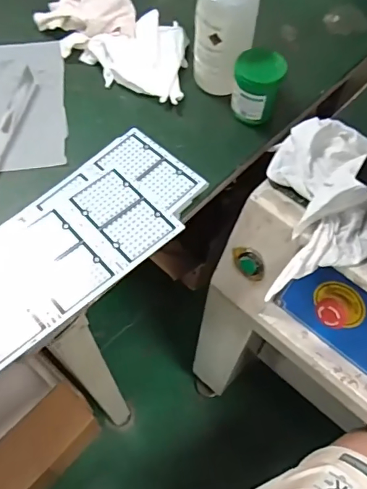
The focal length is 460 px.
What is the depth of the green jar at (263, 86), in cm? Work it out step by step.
Opposite edges: (267, 48), (241, 121)
Actual size ≈ 10.0 cm
Size in the image = √((267 − 241)² + (121 − 48)²) = 77 px
Distance from the camera = focal length × actual size ÷ size in the image = 460 × 10.0 ÷ 77 = 59.7 cm
